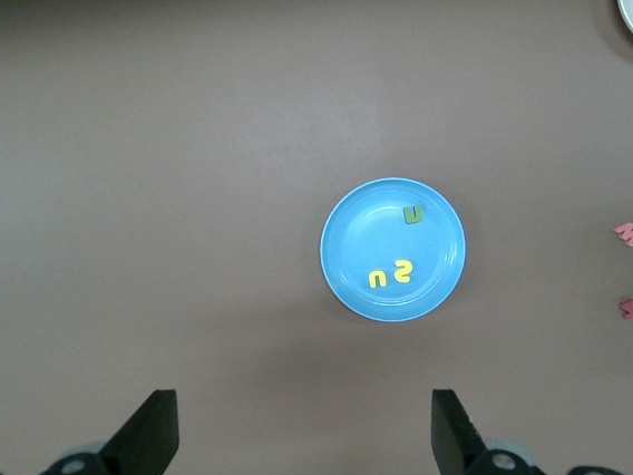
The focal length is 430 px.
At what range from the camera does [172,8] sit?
0.59 meters

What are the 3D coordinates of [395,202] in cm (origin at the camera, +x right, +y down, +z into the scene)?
(10.9, -4.8, 59.5)

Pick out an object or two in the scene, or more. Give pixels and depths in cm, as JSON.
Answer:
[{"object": "blue plate", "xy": [358, 224], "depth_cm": 60.0}]

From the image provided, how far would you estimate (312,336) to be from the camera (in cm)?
62.1

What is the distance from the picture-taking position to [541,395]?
619 mm

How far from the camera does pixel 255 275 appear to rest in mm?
616

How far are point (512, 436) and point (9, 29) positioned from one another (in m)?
0.91

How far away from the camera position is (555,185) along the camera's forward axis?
1.947 feet

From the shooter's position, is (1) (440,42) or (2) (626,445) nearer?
(1) (440,42)

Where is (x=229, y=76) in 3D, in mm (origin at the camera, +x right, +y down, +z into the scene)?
(-119, -220, 593)

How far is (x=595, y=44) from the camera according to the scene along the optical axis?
0.58 metres

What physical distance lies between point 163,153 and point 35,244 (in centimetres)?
22.5

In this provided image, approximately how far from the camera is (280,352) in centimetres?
62.4

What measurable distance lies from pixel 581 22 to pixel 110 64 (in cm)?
64.8

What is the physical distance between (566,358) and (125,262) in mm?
652

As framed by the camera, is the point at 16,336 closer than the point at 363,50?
No

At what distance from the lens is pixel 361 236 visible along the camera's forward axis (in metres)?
0.60
